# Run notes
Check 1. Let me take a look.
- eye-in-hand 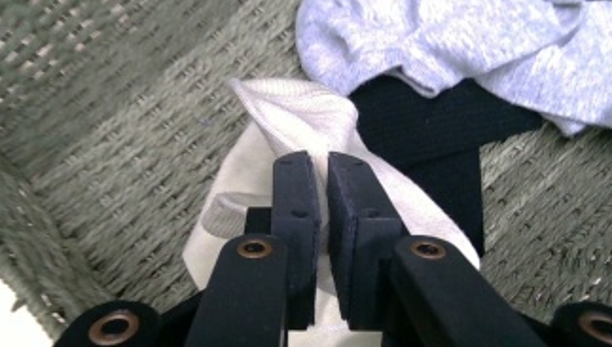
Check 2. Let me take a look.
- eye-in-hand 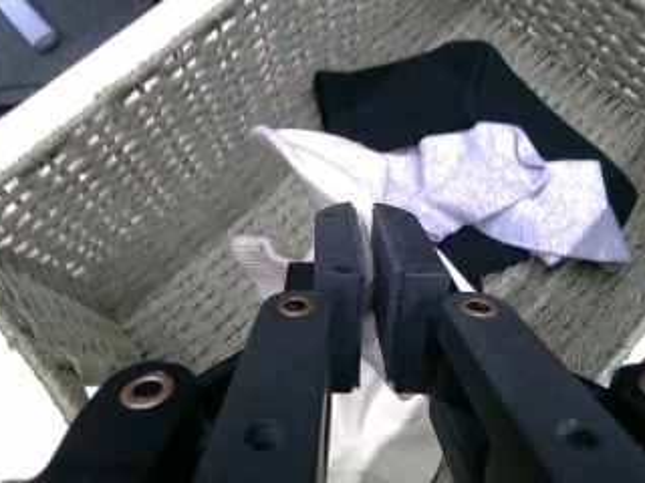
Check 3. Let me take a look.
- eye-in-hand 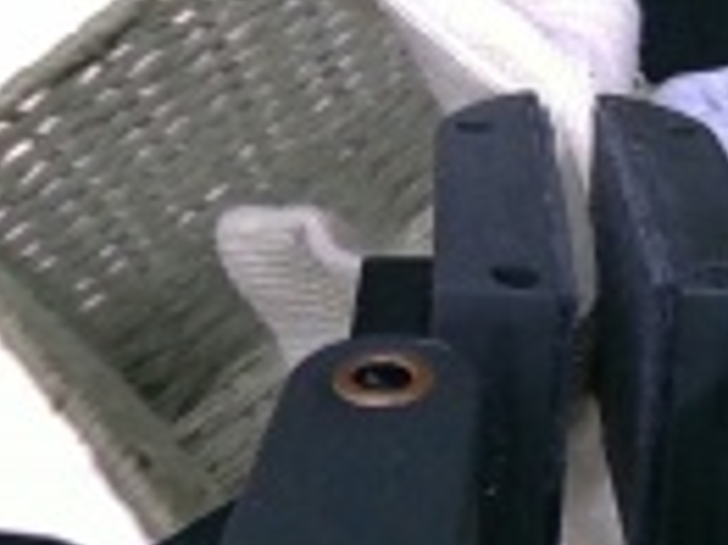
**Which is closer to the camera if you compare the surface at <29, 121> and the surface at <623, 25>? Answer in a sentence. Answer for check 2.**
The surface at <623, 25> is nearer.

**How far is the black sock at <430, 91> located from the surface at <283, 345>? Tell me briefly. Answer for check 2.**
About 296 mm apart.

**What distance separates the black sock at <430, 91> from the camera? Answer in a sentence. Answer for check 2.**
Its depth is about 321 mm.

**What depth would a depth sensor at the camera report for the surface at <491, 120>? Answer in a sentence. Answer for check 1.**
It's roughly 212 mm from the lens.

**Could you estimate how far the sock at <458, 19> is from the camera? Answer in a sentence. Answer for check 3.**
That's 137 mm.

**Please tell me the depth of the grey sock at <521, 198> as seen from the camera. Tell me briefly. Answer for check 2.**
Somewhere near 269 mm.

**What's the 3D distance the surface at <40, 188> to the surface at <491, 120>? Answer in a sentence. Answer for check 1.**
It's about 238 mm.

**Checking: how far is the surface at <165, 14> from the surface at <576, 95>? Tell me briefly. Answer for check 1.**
Somewhere around 218 mm.

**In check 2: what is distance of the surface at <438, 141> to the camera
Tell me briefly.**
Approximately 306 mm.

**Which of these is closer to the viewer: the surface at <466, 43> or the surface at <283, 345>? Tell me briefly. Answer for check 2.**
Should be the surface at <283, 345>.

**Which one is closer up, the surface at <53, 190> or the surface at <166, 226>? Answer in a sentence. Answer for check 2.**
The surface at <53, 190> is the nearer one.

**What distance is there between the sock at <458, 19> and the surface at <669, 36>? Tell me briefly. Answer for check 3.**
Roughly 259 mm.

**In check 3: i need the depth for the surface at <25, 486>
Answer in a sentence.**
I'd estimate 374 mm.

